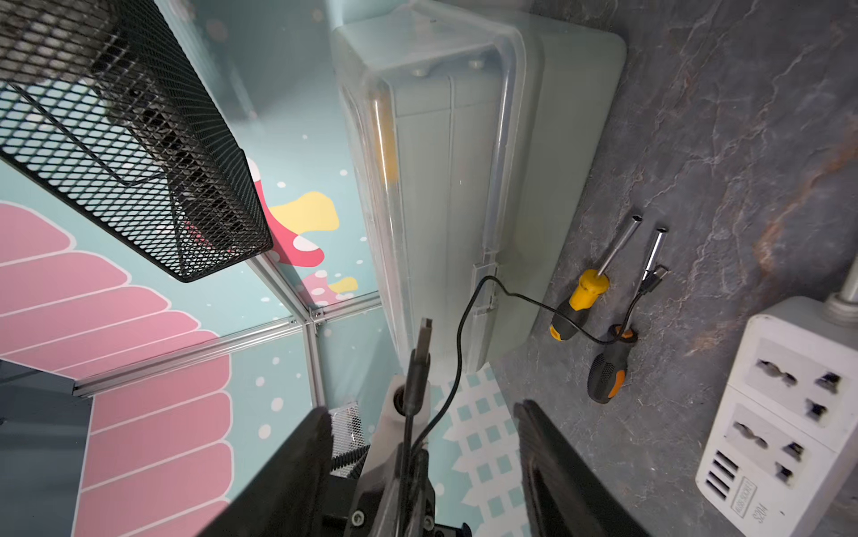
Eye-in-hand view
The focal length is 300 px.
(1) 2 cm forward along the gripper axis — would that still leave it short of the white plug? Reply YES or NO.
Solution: YES
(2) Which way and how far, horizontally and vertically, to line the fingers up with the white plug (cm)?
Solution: Right 21.8 cm, down 12.3 cm
